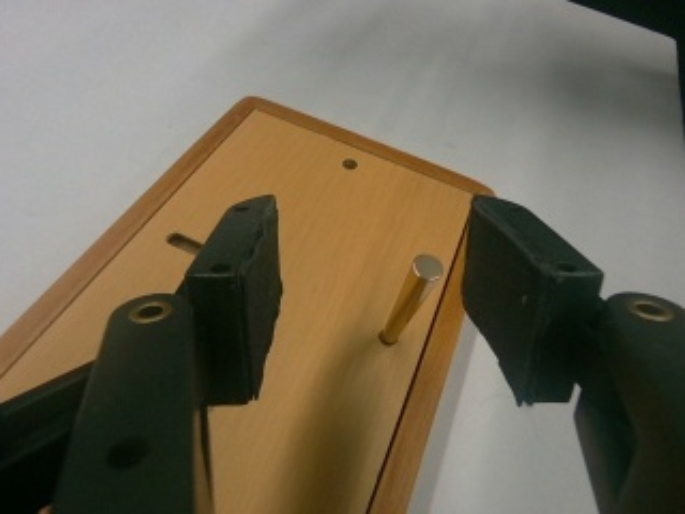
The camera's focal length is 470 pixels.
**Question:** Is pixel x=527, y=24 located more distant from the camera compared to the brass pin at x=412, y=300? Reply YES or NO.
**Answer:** YES

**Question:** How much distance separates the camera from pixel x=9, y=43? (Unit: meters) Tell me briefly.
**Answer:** About 0.245 m from the camera.

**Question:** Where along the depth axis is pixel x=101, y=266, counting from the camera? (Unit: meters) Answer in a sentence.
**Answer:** It's 0.150 m away.

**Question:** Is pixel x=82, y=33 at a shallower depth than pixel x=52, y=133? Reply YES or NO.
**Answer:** NO

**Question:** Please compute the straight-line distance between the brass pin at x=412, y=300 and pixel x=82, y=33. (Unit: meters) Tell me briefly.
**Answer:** Somewhere around 0.255 m.

